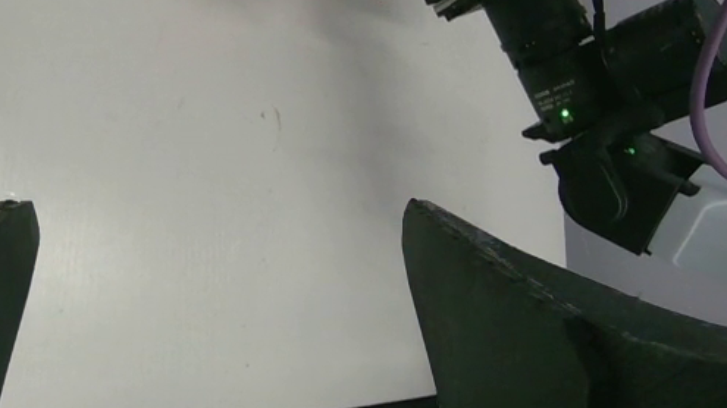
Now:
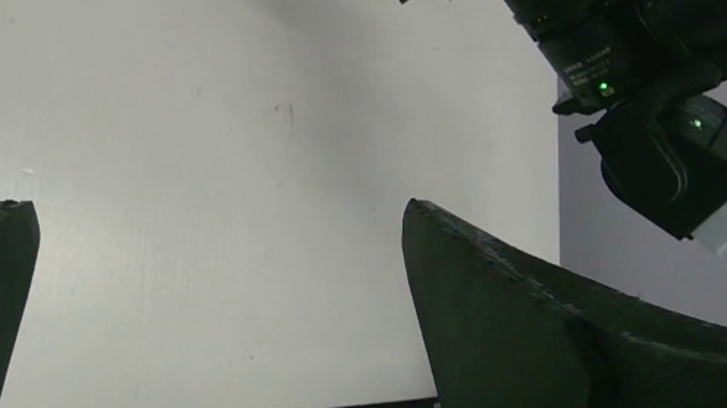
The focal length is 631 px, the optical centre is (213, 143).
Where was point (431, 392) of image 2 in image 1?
[432, 391]
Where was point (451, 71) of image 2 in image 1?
[442, 65]
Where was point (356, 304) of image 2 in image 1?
[353, 306]
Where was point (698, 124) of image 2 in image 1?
moved
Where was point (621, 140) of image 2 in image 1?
moved
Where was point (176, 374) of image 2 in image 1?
[171, 387]
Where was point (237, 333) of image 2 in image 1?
[231, 342]
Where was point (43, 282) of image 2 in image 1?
[30, 303]
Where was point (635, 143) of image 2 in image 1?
moved
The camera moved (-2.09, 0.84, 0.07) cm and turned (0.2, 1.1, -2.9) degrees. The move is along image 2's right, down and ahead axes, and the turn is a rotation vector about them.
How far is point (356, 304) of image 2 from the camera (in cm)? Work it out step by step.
Same point in image 1: (353, 306)
Lens distortion: small
Without the rotation = (353, 306) rotated by (-0.2, -1.1, 2.9) degrees = (332, 314)
Shift in x = 332 - 356 = -24 px
Pixels from centre = 332 - 213 = 119 px
Depth = (focal length * move right - pixels from centre * move ahead) / shift = (631 * (-2.09) - 119 * 0.07) / (-24) = (-1318.79 - 8.33) / (-24) = -1327.12 / (-24) = 55.3 cm
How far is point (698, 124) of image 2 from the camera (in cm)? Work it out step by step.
Same point in image 1: it moved, so can't triangulate
Depth by eye: about 34.4 cm
